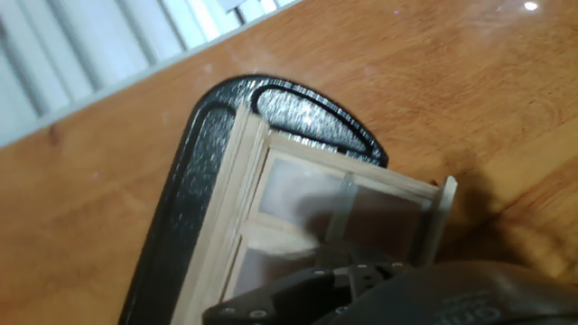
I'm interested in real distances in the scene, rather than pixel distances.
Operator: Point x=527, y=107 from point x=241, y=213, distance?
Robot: 22.0 centimeters
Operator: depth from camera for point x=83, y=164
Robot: 29.3 centimeters
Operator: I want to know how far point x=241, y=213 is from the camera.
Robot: 26.9 centimeters
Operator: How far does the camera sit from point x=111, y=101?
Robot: 29.2 centimeters
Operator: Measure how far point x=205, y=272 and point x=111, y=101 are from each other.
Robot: 13.8 centimeters
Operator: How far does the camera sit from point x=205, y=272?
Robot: 26.5 centimeters
